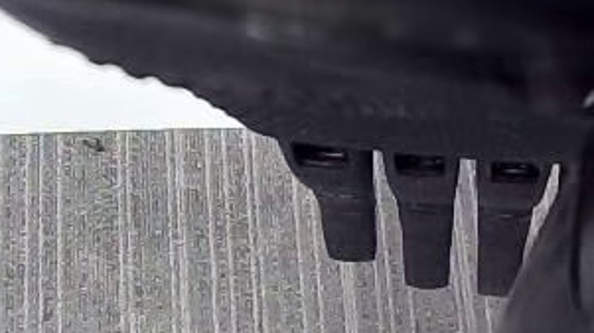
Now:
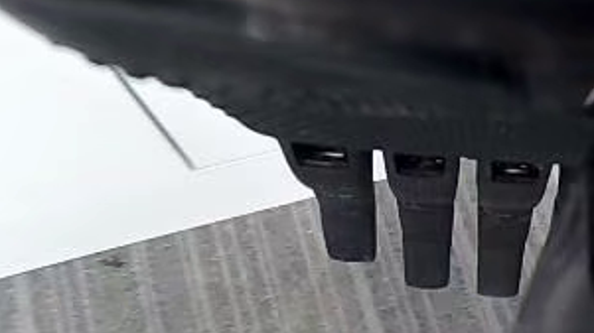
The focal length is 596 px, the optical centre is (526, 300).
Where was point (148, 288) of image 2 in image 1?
[126, 180]
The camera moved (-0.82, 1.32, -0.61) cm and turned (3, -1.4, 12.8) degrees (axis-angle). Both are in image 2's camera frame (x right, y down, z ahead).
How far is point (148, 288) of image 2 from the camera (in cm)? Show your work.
Same point in image 1: (126, 180)
Lens distortion: small
Without the rotation = (126, 180) rotated by (-3, 1.4, -12.8) degrees = (136, 301)
Parallax in y = 301 - 288 = 13 px
Pixels from centre = 301 - 300 = 1 px
Depth = (focal length · move down - pixels from centre · move ahead) / parallax = (596 · 1.32 - 1 · (-0.61)) / 13 = (786.72 - (-0.61)) / 13 = 787.33 / 13 = 60.6 cm
